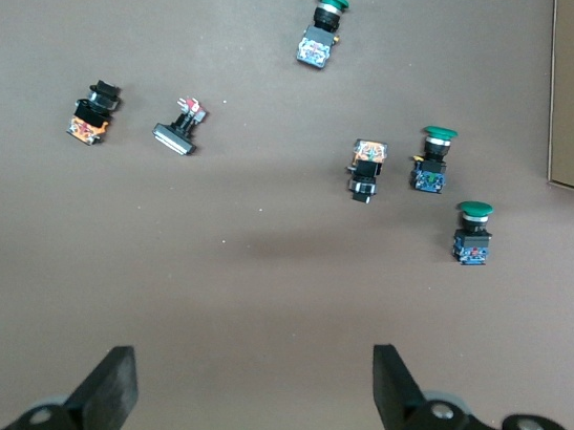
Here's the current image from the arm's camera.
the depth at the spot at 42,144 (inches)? 20.5 inches
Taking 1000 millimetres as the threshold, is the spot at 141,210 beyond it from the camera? no
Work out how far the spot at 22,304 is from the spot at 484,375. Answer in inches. 27.0 inches
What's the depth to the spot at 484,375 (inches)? 23.7 inches
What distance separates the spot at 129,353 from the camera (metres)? 0.149 metres
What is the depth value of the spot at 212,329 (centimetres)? 59.0 centimetres
